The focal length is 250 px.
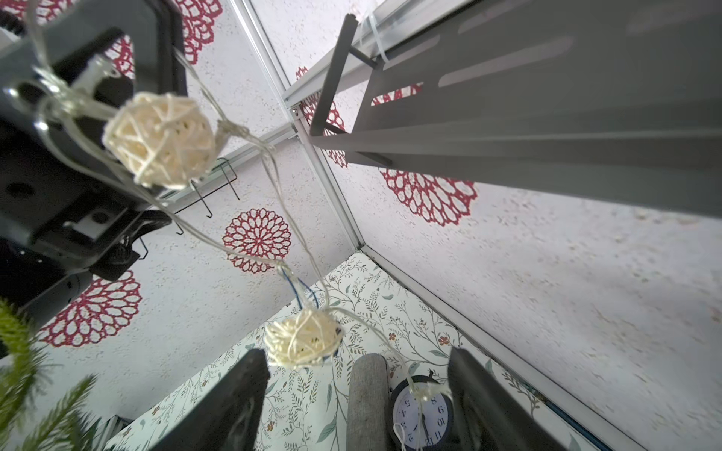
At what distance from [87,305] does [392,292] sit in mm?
676

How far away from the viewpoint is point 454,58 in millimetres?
157

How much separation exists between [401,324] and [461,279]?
5.76 inches

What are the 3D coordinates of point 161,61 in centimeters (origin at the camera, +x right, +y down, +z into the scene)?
(-7.5, -5.7, 9.7)

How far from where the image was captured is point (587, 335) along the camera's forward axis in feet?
0.851

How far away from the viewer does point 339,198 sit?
739mm

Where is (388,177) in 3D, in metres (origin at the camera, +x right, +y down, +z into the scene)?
(0.053, -0.070, 0.439)

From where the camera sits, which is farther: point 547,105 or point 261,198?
point 261,198

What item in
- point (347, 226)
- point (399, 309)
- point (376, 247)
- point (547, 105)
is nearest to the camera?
point (547, 105)

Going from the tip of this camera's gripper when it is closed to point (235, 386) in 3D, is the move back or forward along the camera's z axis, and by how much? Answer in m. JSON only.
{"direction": "back", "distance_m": 0.022}

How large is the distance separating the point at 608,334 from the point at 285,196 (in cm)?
65.2

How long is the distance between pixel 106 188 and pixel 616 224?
321 mm

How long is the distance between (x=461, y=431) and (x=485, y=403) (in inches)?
0.94

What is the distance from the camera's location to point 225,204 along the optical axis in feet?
2.068

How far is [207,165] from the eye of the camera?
0.088 meters

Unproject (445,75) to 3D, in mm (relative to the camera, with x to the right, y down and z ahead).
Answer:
(56, -87, 161)

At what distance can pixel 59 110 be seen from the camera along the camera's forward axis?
9.7cm

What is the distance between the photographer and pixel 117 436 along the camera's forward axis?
0.566 meters

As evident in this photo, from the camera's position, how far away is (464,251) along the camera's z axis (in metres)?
0.365

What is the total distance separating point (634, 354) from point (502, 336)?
0.577 ft

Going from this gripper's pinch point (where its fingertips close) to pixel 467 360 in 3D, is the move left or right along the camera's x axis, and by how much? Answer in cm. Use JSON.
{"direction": "right", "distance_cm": 3.6}

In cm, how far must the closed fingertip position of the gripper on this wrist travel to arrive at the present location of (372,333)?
42.9

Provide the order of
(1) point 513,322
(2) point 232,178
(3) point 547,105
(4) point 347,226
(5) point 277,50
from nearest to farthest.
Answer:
(3) point 547,105 → (1) point 513,322 → (5) point 277,50 → (2) point 232,178 → (4) point 347,226

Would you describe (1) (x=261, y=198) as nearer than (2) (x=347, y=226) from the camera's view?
Yes

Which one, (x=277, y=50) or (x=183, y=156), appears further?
(x=277, y=50)

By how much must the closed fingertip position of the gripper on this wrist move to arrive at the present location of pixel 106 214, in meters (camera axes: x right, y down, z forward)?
(-0.124, -0.054, 0.028)

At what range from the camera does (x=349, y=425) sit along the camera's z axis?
13.84 inches
